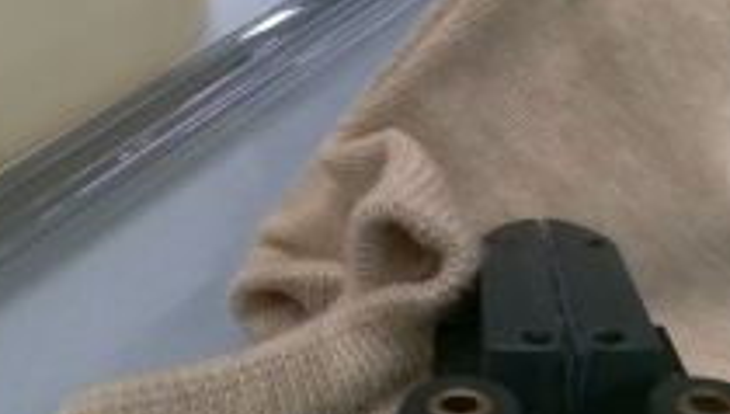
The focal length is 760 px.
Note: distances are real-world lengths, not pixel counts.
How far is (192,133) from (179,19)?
0.070ft

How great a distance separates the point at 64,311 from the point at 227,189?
3.3cm

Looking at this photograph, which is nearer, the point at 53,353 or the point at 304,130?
the point at 53,353

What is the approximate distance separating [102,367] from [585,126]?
0.08 m

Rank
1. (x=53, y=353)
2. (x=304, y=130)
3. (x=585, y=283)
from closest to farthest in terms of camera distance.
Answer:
1. (x=585, y=283)
2. (x=53, y=353)
3. (x=304, y=130)

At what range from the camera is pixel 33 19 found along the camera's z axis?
124mm

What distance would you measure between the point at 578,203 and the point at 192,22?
0.287 ft

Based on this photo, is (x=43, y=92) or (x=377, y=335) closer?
(x=377, y=335)

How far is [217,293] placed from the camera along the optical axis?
0.414 feet

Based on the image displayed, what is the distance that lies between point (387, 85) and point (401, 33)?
0.07m

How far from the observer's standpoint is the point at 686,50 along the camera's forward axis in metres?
0.09

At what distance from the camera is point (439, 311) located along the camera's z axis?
0.09 meters

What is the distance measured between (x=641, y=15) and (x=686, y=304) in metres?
0.04

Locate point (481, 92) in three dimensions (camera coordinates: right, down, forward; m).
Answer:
(0.015, -0.014, 0.095)

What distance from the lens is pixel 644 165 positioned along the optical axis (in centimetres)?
9.4

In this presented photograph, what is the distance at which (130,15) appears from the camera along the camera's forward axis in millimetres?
137

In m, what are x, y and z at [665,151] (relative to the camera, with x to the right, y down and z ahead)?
(0.039, -0.007, 0.093)

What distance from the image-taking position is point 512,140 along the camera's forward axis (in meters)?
0.10

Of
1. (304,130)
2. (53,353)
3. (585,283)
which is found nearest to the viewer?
(585,283)

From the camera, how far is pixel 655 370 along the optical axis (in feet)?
0.22

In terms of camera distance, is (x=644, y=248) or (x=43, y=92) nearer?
(x=644, y=248)

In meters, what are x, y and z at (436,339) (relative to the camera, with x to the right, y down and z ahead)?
(0.009, 0.016, 0.088)

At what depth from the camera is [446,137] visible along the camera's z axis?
9.7cm
